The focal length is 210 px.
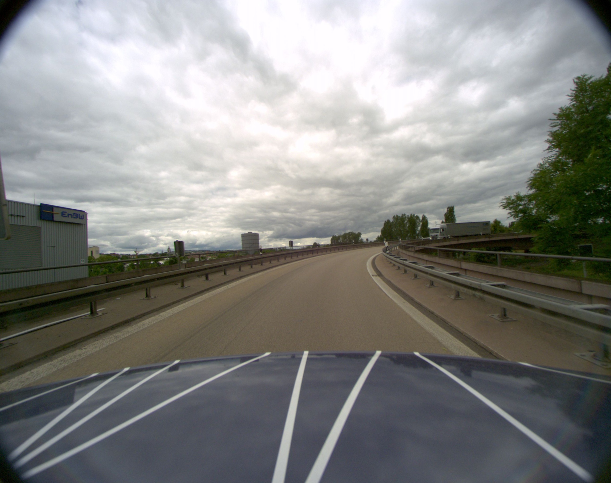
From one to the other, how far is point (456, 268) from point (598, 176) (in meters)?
3.39

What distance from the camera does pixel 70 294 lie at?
4.77 meters

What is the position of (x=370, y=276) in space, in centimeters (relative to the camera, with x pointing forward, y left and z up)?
(946, -283, -146)

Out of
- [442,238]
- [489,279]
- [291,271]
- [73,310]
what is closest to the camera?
[73,310]

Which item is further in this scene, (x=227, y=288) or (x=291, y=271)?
(x=291, y=271)

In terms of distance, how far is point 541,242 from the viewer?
6760 millimetres

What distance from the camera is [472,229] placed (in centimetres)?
4882

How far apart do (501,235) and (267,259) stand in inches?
2175

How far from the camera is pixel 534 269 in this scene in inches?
1831

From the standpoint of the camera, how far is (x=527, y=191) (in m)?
5.96

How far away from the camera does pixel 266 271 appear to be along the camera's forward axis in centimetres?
1186

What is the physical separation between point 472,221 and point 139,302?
60.6 meters

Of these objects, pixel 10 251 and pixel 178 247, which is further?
pixel 10 251

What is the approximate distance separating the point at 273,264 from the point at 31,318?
39.8 ft

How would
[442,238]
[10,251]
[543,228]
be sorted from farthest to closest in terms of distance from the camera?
[442,238] → [10,251] → [543,228]

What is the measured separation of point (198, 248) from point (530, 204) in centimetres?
1126

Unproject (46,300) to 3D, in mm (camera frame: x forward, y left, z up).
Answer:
(4369, 5292, -1148)

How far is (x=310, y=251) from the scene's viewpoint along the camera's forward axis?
21.9 m

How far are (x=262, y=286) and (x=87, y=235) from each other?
39.4 metres

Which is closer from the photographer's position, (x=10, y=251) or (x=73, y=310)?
(x=73, y=310)

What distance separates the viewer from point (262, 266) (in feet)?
44.3

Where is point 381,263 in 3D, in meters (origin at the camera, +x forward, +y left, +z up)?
(13.72, -4.82, -1.24)

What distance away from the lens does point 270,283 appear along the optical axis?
8671 millimetres
